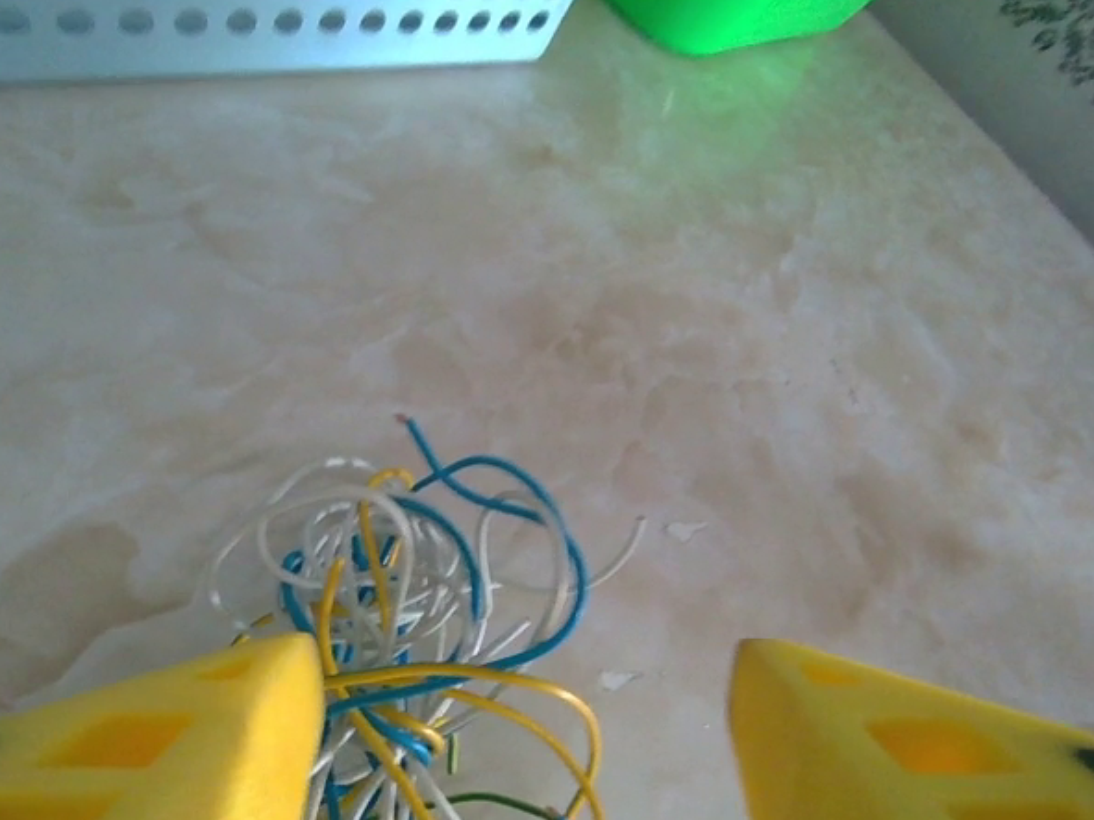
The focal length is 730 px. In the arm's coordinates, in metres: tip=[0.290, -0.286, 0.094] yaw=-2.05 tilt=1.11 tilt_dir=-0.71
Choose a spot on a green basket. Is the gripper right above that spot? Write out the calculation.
Green basket: pixel (702, 4)
Spot straight below the gripper: (428, 726)
Gap right in the picture ≈ 0.101 m
Gap up in the picture ≈ 0.312 m
Picture right, in the arm's axes = (cos(yaw), sin(yaw)) = (cos(-2.05), sin(-2.05)) = (-0.461, -0.887)
Picture up, in the arm's axes = (-sin(yaw), cos(yaw)) = (0.887, -0.461)
Move = gap right × picture right + gap up × picture up = 0.101 × (-0.461, -0.887) + 0.312 × (0.887, -0.461) = (0.230, -0.233) m
Goal = tip + move = (0.290, -0.286) + (0.230, -0.233) = (0.520, -0.519) m
Distance to move = √(0.230² + (-0.233)²) = 0.327 m
Lined up (within 0.02 m)? 0.327 ≥ 0.02, so no
